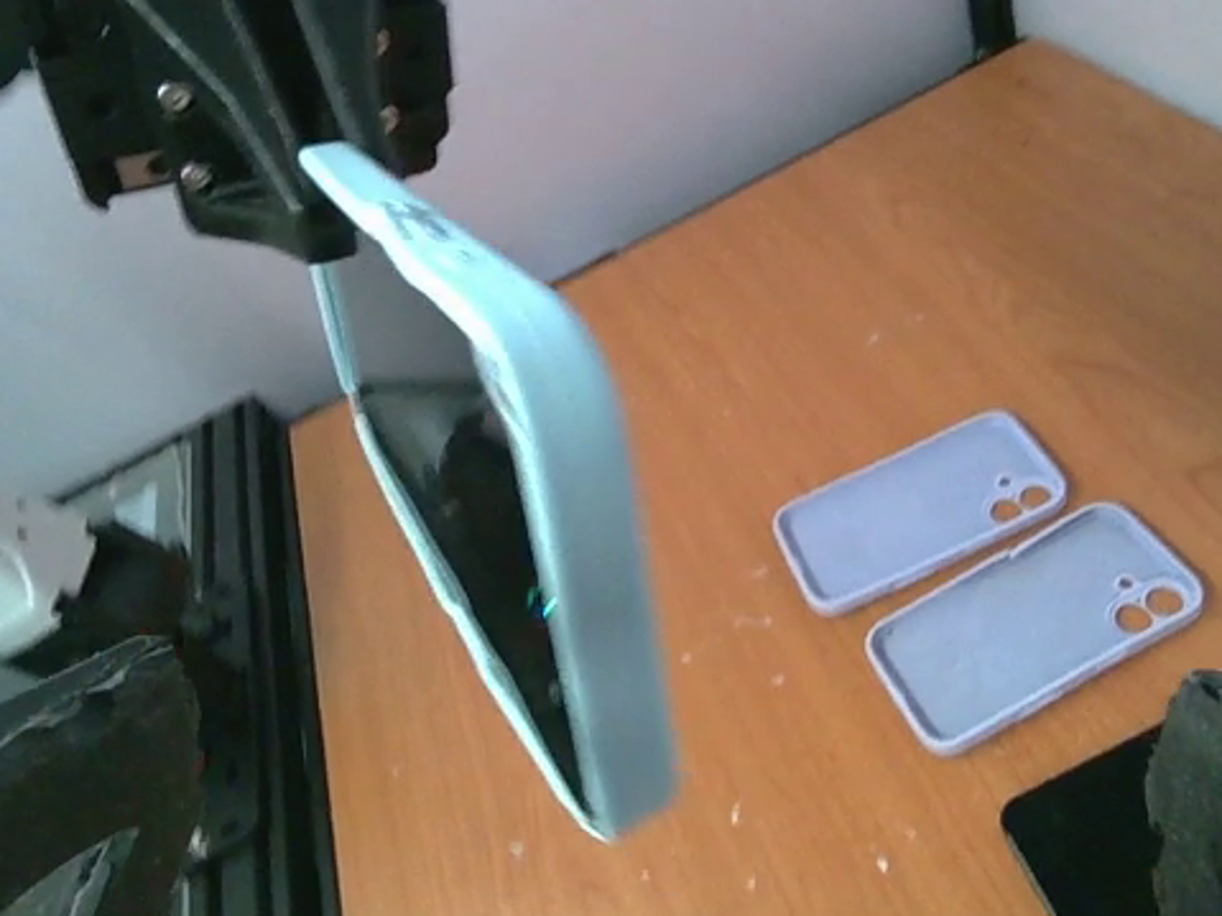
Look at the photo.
closer to camera: the case @ (x=1093, y=590) or the phone @ (x=1082, y=835)?
the phone

Guess the length of the case @ (x=1093, y=590).
approximately 0.154 meters

With the gripper opened to 0.1 meters, will the case @ (x=1093, y=590) fit between the fingers? Answer yes or no.
yes

